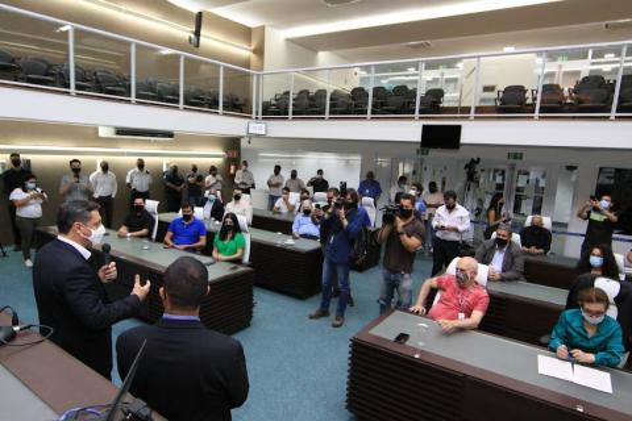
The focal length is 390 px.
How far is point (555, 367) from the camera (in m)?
2.475
